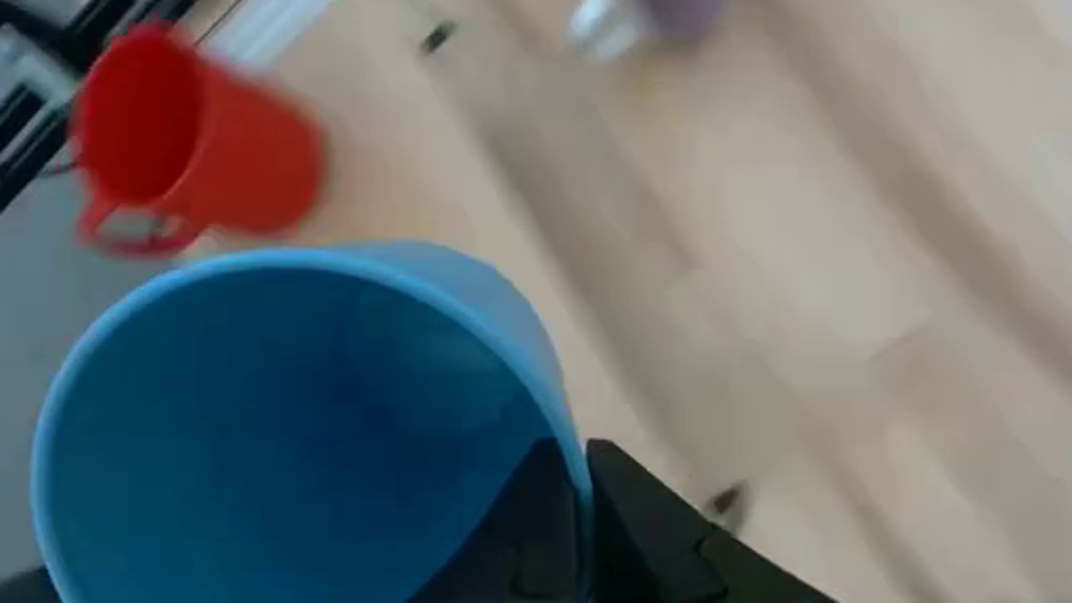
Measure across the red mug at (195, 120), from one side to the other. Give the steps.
Actual size ≈ 8.5 cm
Opposite edges: (189, 45), (205, 228)
Size in pixels = sqrt((205 - 189)^2 + (228 - 45)^2) = 184 px
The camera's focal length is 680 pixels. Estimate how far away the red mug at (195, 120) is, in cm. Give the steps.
Depth = focal length * actual size / size in pixels = 680 * 8.5 / 184 = 31.4 cm
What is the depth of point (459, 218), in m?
0.347
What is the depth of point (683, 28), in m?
0.416
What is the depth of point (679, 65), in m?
0.453
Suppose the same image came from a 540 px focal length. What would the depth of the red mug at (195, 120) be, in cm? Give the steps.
Depth = focal length * actual size / size in pixels = 540 * 8.5 / 184 = 24.9 cm
